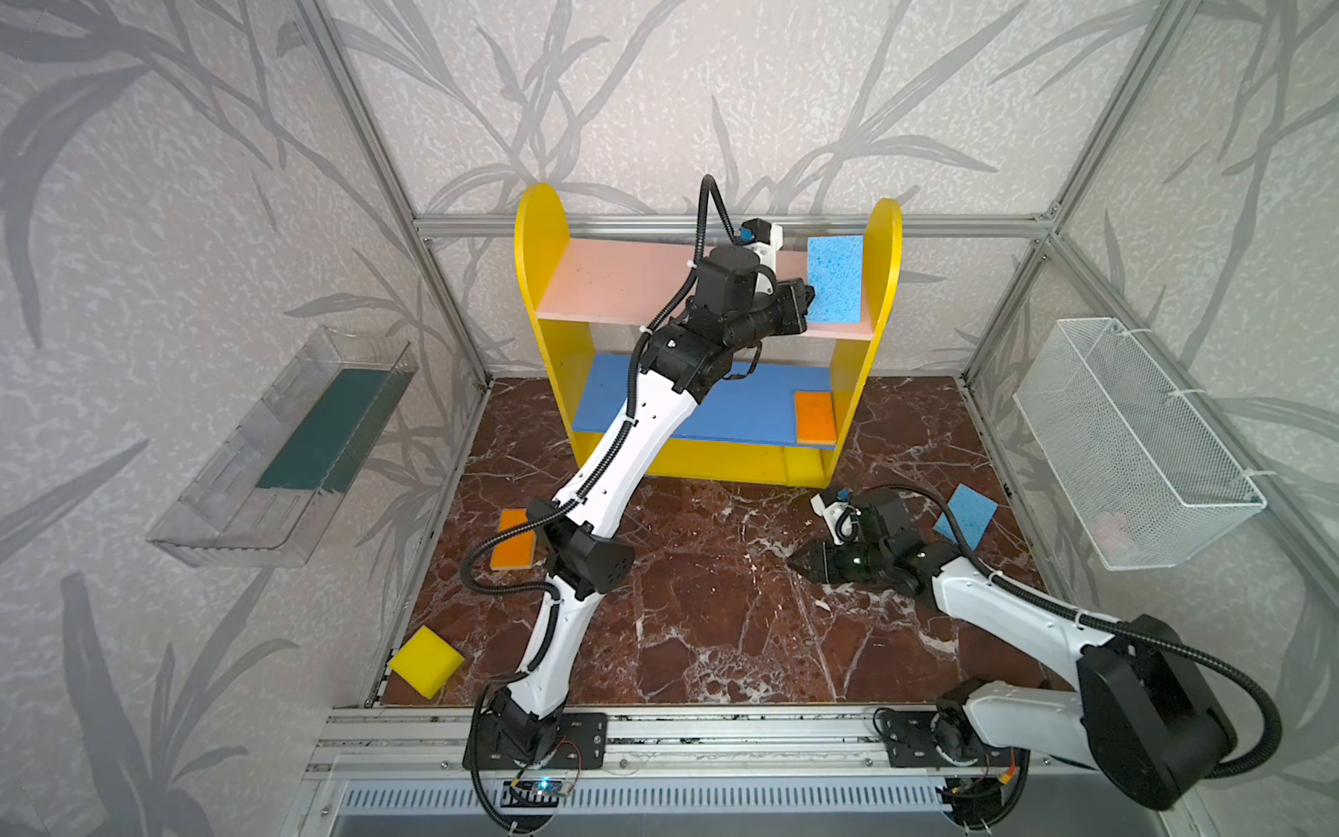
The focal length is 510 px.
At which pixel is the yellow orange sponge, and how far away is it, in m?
(814, 411), 0.959 m
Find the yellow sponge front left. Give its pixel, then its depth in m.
(427, 661), 0.809 m
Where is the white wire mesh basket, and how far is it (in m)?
(1146, 476), 0.642 m
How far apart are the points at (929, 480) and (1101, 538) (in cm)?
32.9
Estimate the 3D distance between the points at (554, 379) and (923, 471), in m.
0.759
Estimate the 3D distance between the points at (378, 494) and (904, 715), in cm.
93.7
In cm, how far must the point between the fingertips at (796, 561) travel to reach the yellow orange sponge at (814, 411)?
27.7
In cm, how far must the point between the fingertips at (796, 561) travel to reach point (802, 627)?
11.1
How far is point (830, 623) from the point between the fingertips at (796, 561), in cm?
12.2
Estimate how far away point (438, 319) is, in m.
1.094
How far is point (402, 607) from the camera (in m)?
0.936
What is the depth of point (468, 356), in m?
1.180
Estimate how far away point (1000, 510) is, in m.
0.996
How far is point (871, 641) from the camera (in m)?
0.847
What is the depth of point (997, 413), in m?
1.196
